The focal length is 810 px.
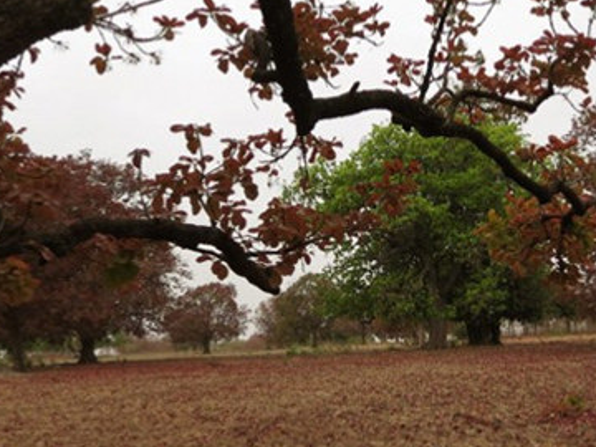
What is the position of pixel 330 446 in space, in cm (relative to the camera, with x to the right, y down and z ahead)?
(43, 284, 1039)

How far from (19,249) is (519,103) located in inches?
128

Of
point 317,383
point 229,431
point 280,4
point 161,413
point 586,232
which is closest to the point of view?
point 280,4

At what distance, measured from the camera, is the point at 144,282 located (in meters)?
37.2

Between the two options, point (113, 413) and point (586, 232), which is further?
point (113, 413)

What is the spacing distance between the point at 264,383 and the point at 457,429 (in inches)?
374

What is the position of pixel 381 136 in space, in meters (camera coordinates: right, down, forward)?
(3.69, -3.78, 35.24)

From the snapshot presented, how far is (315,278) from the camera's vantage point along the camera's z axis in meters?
37.4

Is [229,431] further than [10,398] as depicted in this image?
No

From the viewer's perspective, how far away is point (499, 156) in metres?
4.94

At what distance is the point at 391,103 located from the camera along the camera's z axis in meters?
4.67

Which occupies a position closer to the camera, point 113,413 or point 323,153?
point 323,153

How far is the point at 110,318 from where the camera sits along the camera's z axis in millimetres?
36783

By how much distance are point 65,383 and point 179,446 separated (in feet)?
44.0

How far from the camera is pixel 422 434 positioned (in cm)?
1049

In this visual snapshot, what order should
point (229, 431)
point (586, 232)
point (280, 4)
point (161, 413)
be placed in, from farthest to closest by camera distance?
point (161, 413) > point (229, 431) > point (586, 232) > point (280, 4)

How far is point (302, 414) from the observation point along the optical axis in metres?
13.1

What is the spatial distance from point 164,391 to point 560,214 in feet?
49.3

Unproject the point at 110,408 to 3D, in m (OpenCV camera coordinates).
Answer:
(-3.43, 3.46, 15.87)

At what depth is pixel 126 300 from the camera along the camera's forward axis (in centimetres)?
3776

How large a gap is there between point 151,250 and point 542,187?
2.83 meters

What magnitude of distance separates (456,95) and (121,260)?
2.57 m

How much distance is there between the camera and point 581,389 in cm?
1353
